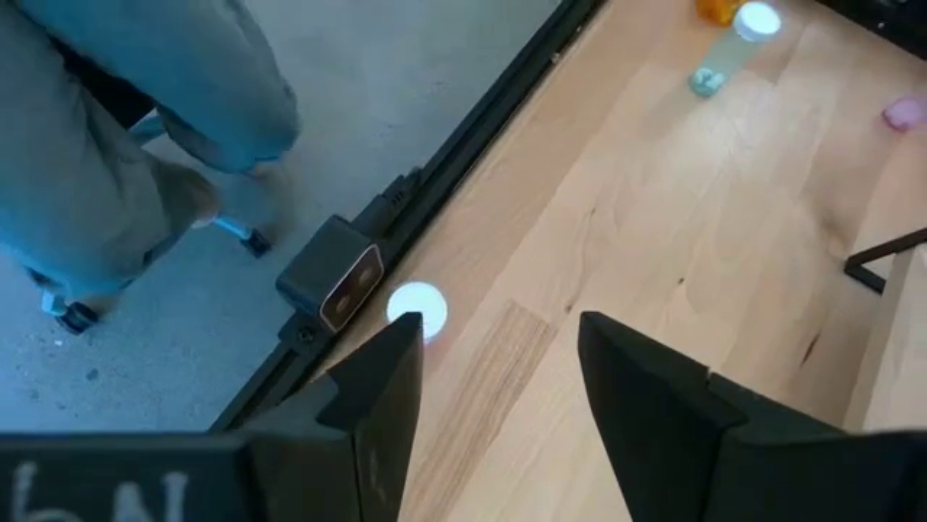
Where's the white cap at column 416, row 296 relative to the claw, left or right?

left

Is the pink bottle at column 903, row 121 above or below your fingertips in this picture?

above

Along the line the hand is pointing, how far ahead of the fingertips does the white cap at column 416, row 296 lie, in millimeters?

95 millimeters

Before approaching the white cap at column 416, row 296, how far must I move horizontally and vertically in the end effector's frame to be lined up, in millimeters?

31 millimeters left, 34 millimeters down

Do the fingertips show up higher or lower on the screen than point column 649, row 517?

higher

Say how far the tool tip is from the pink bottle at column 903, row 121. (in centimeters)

42.5 centimeters

